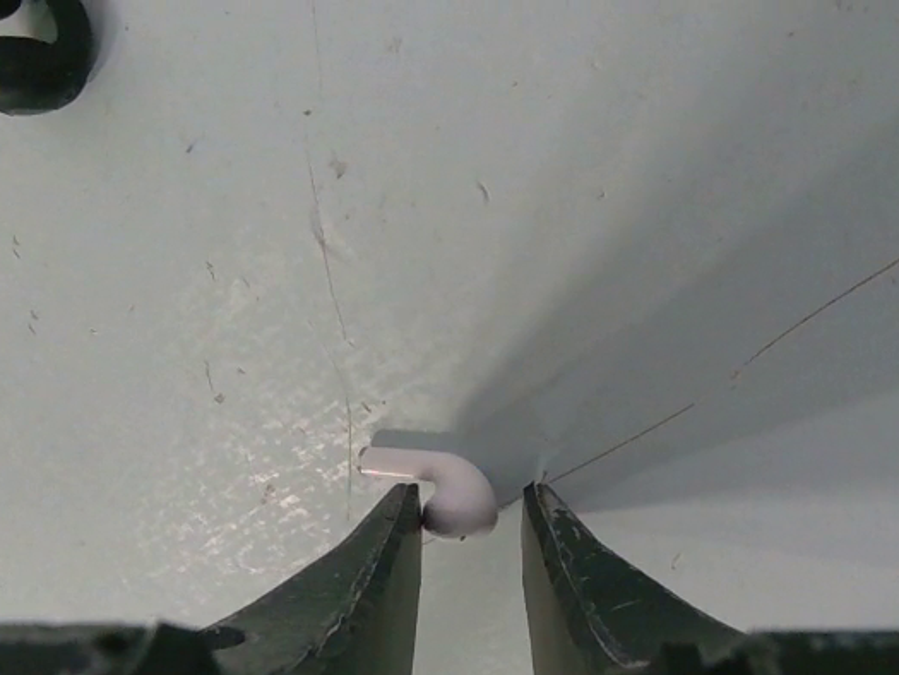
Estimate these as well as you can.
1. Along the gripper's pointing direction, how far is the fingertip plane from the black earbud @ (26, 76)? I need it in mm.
About 44 millimeters
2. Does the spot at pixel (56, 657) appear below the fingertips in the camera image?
Yes
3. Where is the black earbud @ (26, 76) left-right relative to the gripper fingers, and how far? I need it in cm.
Left 7.7 centimeters
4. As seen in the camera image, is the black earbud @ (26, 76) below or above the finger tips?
Above
